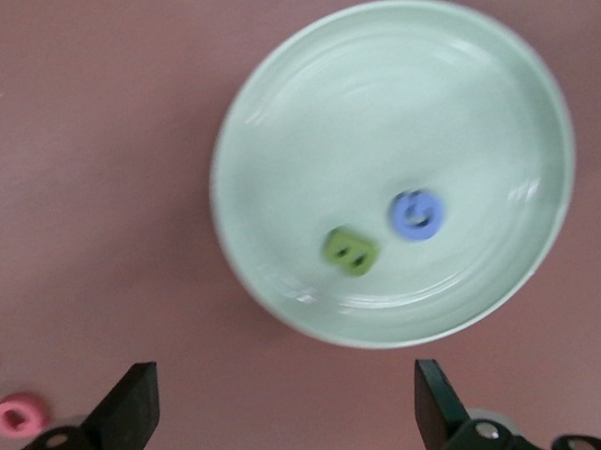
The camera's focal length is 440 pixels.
Of the surface at (191,11) and the surface at (119,221), the more distant from the viewpoint is the surface at (119,221).
The image puts the mint green plate located at (291,107) at a depth of 241 millimeters.
Measured from the camera, the surface at (7,42) is 233 millimeters away.
Seen from the camera, the surface at (409,449) lies further off than the surface at (258,267) by about 80 millimeters.
The surface at (296,94) appears at a camera distance of 238 millimeters.
The range from the camera to the surface at (390,75) is 235 millimeters.
